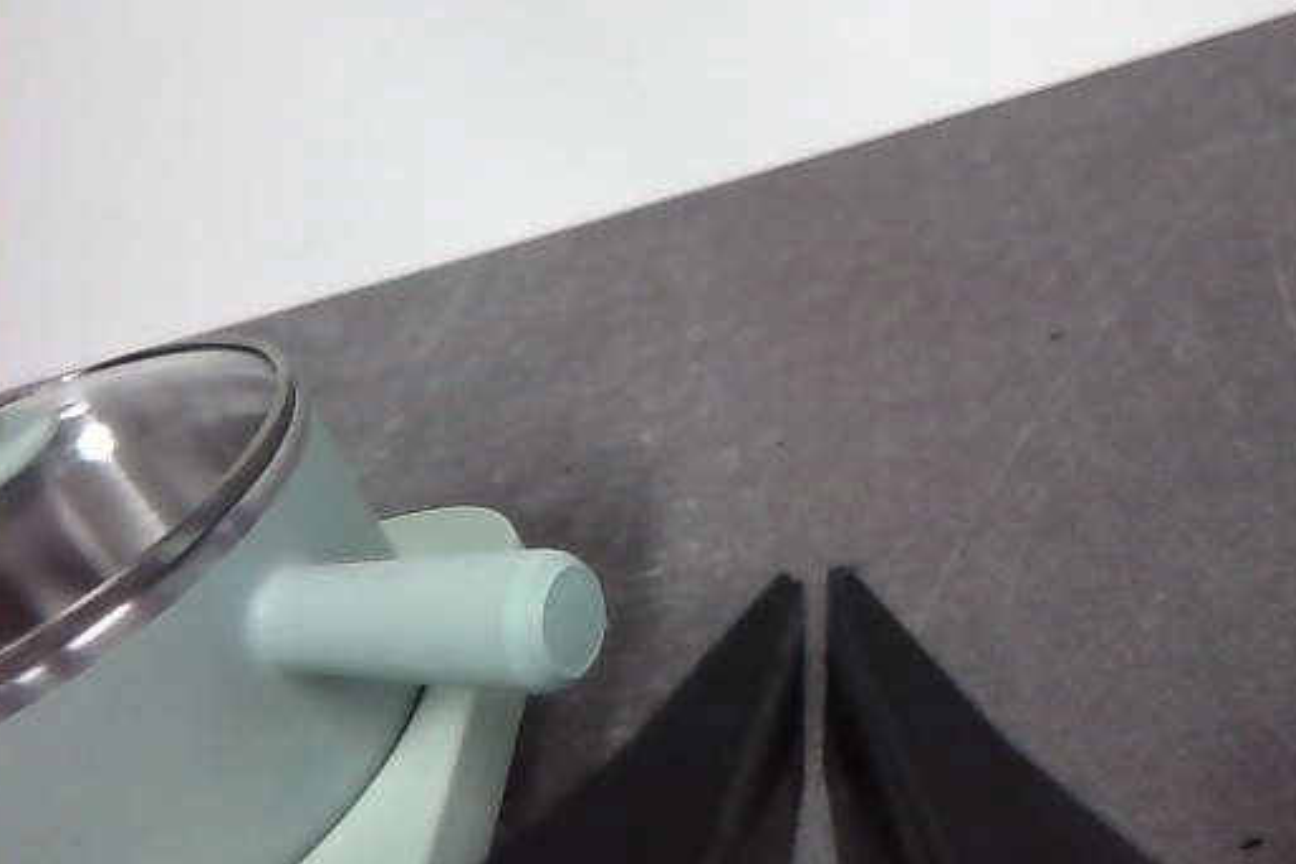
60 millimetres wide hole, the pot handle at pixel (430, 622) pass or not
yep
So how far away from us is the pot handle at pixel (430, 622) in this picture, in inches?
Along the camera's viewing axis, the pot handle at pixel (430, 622) is 10.1 inches out.
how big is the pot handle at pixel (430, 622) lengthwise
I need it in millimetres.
The longest measurement of the pot handle at pixel (430, 622) is around 89 millimetres.
